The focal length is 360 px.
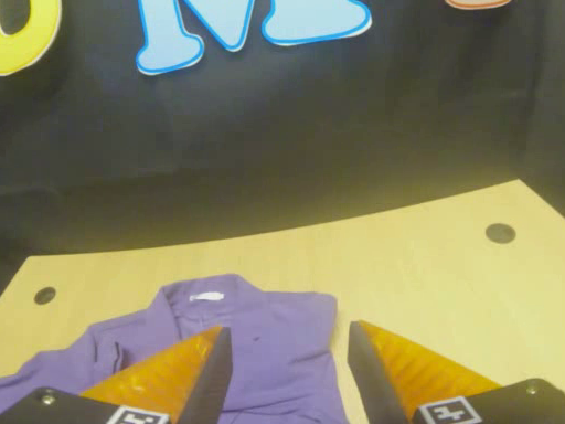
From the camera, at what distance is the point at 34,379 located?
38.1 cm

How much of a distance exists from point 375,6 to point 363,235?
0.439m

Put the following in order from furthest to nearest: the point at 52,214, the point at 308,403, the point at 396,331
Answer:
the point at 52,214, the point at 396,331, the point at 308,403

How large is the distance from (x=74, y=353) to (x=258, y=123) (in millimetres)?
503

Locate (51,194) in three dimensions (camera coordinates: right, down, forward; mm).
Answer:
(-490, -25, 644)

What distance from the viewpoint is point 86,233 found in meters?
0.701

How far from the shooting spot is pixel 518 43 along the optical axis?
0.474 m

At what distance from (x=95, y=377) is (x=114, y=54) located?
0.549m

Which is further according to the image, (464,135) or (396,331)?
(464,135)

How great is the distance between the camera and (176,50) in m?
0.466

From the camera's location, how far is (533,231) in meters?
0.528

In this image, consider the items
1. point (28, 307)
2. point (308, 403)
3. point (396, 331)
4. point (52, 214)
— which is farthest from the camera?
point (52, 214)

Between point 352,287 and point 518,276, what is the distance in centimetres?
26.3

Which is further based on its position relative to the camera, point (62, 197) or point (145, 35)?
point (62, 197)

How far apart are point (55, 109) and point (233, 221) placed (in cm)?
41.4

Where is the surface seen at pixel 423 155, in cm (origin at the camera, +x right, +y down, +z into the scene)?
(25.8, -11.2, 60.7)

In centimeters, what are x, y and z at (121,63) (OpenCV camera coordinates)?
(-26.0, -26.2, 48.2)

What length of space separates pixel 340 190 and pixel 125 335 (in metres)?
0.458

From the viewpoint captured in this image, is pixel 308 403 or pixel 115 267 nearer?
pixel 308 403

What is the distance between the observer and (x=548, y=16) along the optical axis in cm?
42.8

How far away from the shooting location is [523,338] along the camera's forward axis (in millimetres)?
361

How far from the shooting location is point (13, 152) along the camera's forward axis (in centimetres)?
58.5

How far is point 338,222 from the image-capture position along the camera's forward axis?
682 millimetres
